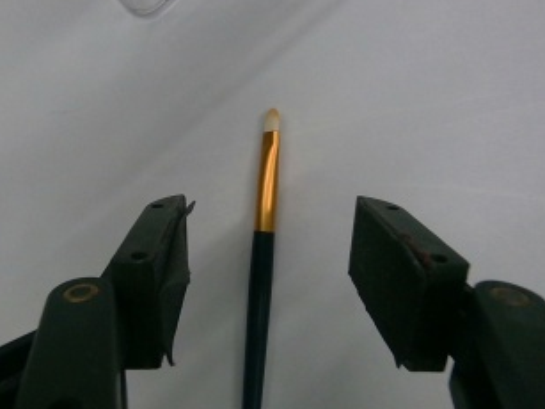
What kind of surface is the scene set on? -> A plain white or pale grey surface
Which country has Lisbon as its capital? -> Portugal
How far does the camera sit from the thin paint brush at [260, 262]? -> Approx. 0.133 meters
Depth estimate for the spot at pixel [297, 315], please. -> Approx. 0.135 meters
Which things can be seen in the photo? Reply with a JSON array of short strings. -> ["paintbrush", "two dark gripper jaws", "clear rounded object at the top edge"]
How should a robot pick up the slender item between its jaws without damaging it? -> Grip the handle gently, avoiding the bristles
